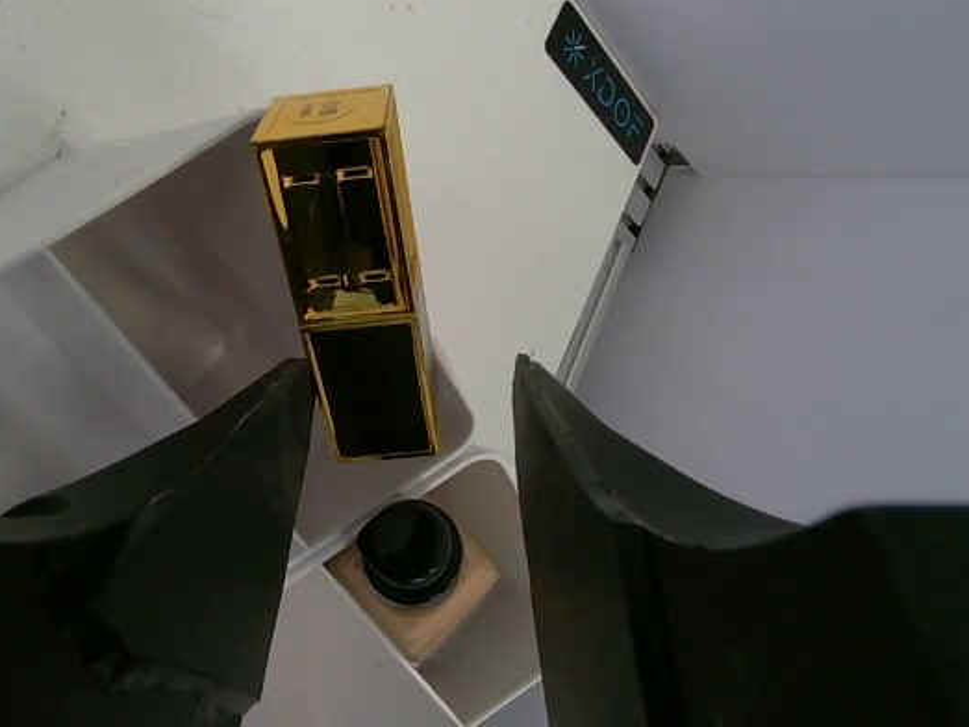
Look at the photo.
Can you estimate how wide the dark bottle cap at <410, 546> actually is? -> 2.1 centimetres
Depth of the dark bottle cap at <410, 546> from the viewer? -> 15.2 centimetres
